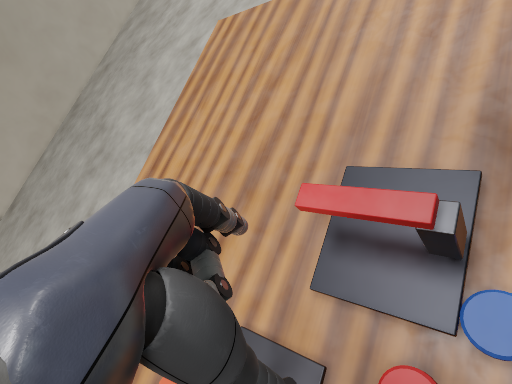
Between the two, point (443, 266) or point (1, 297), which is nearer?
point (1, 297)

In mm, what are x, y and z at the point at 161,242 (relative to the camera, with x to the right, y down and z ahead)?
(-31, 17, 106)

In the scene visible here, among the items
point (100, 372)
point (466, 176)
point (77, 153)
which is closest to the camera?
point (100, 372)

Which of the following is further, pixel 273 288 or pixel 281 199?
pixel 281 199

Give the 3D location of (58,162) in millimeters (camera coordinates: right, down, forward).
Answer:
(-2193, -328, 3541)

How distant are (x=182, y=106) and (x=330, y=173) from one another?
1.679ft

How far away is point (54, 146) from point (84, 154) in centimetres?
101.0

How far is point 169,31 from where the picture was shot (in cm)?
344.1

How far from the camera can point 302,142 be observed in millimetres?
540

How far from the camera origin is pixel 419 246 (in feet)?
1.160

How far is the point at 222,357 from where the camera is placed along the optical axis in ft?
0.331

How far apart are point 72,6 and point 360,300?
203.78 inches

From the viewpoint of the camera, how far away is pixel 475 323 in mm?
295

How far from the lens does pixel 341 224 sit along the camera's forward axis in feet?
1.373

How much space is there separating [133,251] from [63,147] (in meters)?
4.232

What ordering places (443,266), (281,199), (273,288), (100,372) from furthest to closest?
(281,199) → (273,288) → (443,266) → (100,372)

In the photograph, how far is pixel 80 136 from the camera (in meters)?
3.521

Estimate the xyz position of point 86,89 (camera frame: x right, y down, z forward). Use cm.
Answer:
(-224.6, -135.8, 422.6)

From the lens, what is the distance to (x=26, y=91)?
3.834 metres

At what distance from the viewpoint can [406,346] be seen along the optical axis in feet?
1.079

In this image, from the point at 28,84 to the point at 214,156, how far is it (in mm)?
4321

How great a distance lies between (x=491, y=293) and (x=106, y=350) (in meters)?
0.347
